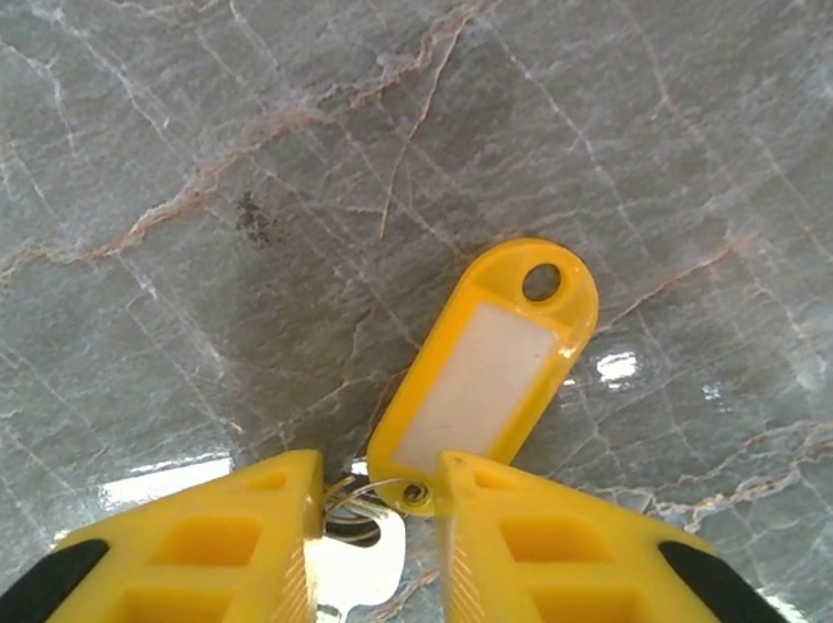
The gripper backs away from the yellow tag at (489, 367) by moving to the left.
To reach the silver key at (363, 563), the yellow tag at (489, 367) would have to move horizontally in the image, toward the left.
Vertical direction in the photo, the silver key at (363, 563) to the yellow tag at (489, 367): up.
